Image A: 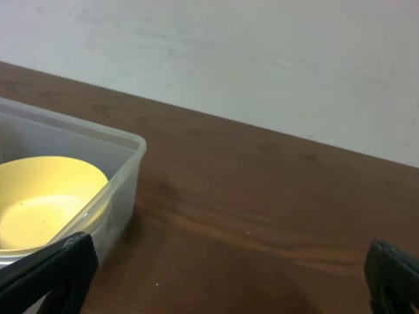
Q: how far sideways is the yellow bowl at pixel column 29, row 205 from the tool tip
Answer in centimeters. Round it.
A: 18 centimeters left.
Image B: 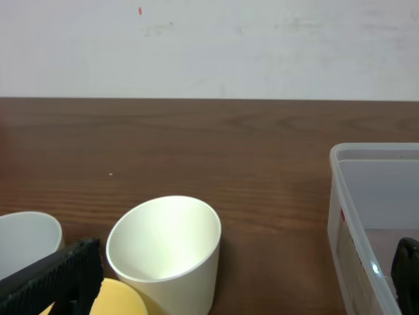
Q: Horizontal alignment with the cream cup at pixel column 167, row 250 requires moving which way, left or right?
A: Left.
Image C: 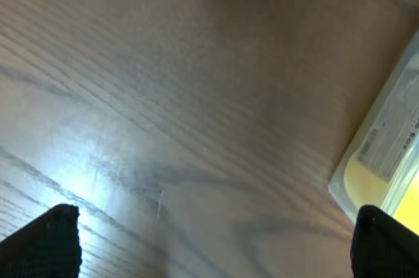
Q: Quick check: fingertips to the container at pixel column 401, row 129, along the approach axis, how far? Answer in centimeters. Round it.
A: 15 centimeters.
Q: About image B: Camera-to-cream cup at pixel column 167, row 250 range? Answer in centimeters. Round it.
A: 25 centimeters.
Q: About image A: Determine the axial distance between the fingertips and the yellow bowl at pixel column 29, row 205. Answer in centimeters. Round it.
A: 15 centimeters.
